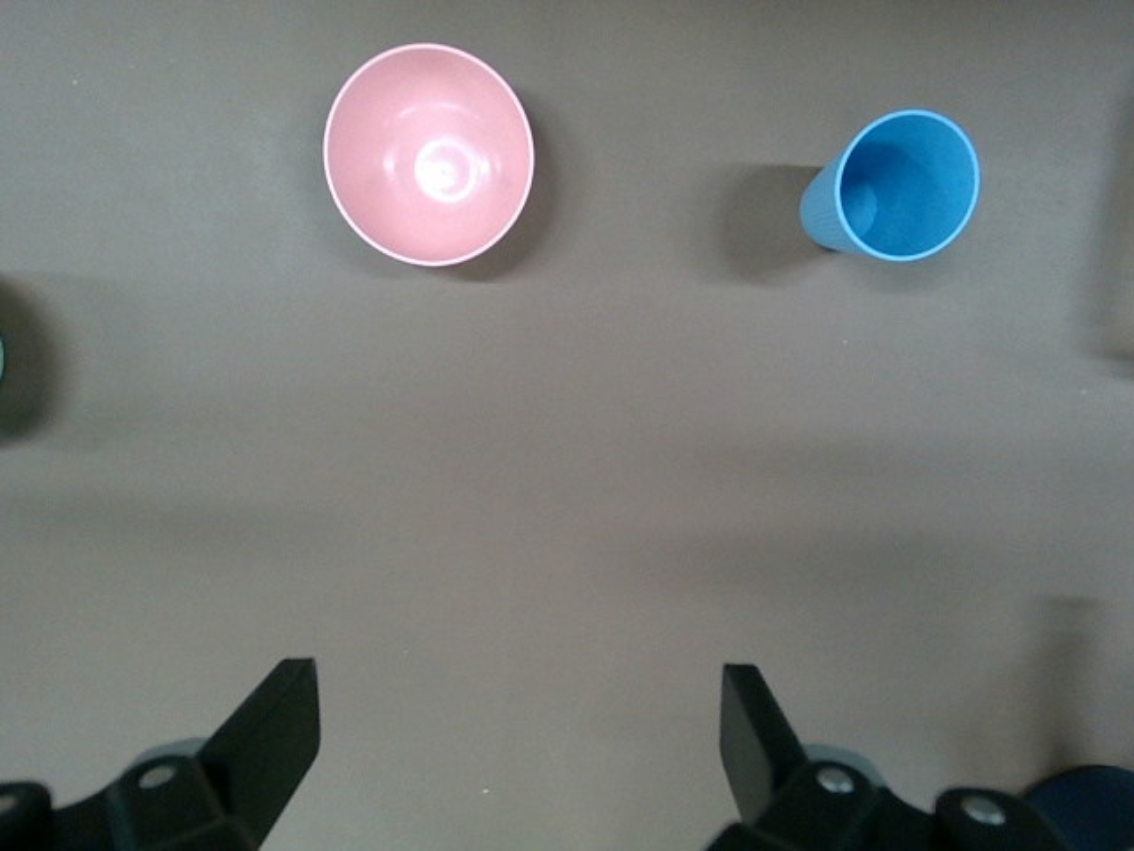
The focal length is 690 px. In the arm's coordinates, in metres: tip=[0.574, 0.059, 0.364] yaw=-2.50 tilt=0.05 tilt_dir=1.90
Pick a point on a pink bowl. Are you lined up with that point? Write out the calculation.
Pink bowl: at (426, 155)
Where the gripper would land: (560, 428)
Error right in the picture ≈ -0.091 m
Error up in the picture ≈ 0.196 m
Picture right, in the arm's axes = (cos(yaw), sin(yaw)) = (cos(-2.50), sin(-2.50)) = (-0.801, -0.598)
Picture up, in the arm's axes = (-sin(yaw), cos(yaw)) = (0.598, -0.801)
Move = error right × picture right + error up × picture up = -0.091 × (-0.801, -0.598) + 0.196 × (0.598, -0.801) = (0.190, -0.103) m
Goal = tip + move = (0.574, 0.059) + (0.190, -0.103) = (0.764, -0.044) m
Distance to move = √(0.190² + (-0.103)²) = 0.216 m
Lined up (within 0.02 m)? 0.216 ≥ 0.02, so no
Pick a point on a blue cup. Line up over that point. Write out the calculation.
Blue cup: at (895, 185)
Where the gripper would land: (560, 428)
Error right in the picture ≈ 0.230 m
Error up in the picture ≈ 0.169 m
Picture right, in the arm's axes = (cos(yaw), sin(yaw)) = (cos(-2.50), sin(-2.50)) = (-0.801, -0.598)
Picture up, in the arm's axes = (-sin(yaw), cos(yaw)) = (0.598, -0.801)
Move = error right × picture right + error up × picture up = 0.230 × (-0.801, -0.598) + 0.169 × (0.598, -0.801) = (-0.083, -0.273) m
Goal = tip + move = (0.574, 0.059) + (-0.083, -0.273) = (0.491, -0.214) m
Distance to move = √((-0.083)² + (-0.273)²) = 0.285 m
Already lined up (within 0.02 m)? 0.285 ≥ 0.02, so no
